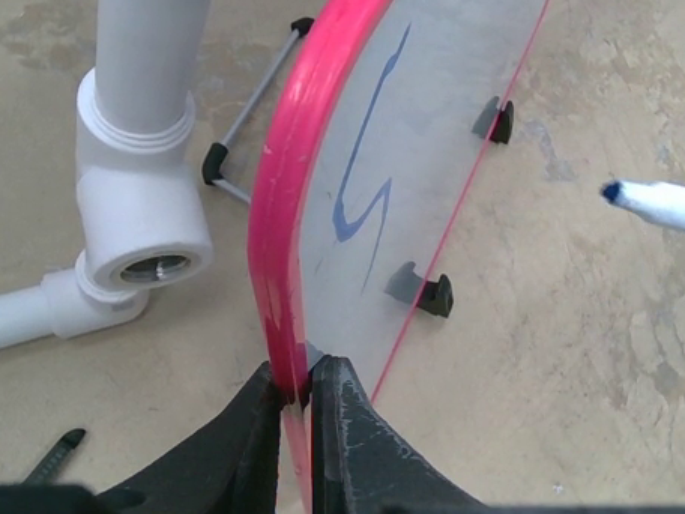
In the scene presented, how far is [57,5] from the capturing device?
40.1cm

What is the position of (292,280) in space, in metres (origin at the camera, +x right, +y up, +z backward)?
(-0.007, -0.003, -0.092)

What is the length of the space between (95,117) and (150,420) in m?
0.197

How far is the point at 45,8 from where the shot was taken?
397mm

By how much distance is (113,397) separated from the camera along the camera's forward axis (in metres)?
0.329

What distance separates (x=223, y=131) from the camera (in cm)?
40.5

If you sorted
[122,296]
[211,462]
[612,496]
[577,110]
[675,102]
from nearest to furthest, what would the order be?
1. [211,462]
2. [122,296]
3. [612,496]
4. [577,110]
5. [675,102]

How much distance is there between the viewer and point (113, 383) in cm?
33.1

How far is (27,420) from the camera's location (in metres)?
0.312

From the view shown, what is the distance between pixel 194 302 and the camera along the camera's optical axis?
36.0cm

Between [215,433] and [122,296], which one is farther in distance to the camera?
[122,296]

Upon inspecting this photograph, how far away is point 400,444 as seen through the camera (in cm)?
9.7

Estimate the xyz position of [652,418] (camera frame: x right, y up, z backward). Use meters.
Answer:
(0.208, -0.109, -0.430)

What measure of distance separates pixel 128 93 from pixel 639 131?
0.473 m

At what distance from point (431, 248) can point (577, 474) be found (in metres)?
0.167

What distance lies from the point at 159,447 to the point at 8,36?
258 mm

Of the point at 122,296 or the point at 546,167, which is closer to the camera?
the point at 122,296

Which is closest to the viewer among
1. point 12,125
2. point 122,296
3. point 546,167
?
point 122,296

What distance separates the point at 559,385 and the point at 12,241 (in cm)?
33.7

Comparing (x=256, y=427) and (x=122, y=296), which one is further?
(x=122, y=296)

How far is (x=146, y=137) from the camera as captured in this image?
7.12 inches

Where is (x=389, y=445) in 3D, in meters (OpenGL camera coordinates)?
(0.007, -0.028, -0.096)

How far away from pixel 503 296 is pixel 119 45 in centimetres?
32.7
